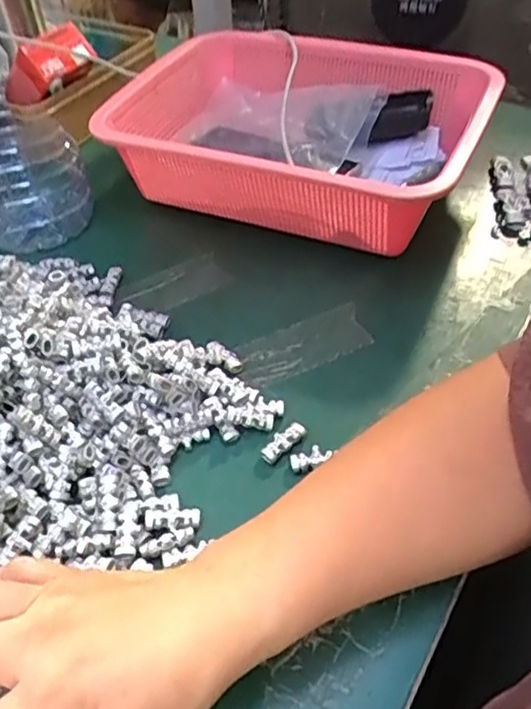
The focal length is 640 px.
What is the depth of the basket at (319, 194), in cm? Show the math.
Edge pixels: (106, 100), (457, 182)
Real size ≈ 32.0 cm
Size in pixels = √((457 − 106)² + (182 − 100)²) = 360 px
Depth = focal length × real size ÷ size in pixels = 640 × 32.0 ÷ 360 = 56.9 cm
